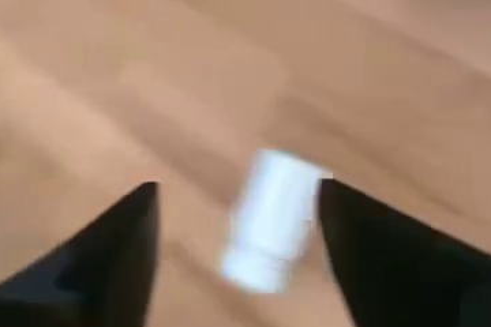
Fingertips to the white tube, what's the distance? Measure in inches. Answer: 5.7
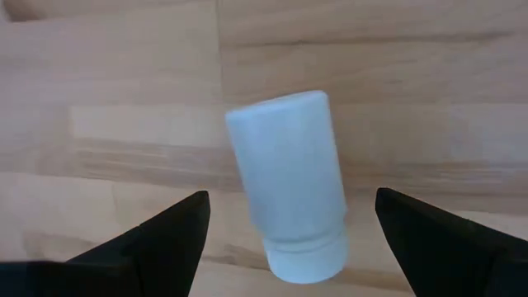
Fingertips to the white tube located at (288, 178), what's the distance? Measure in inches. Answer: 0.5
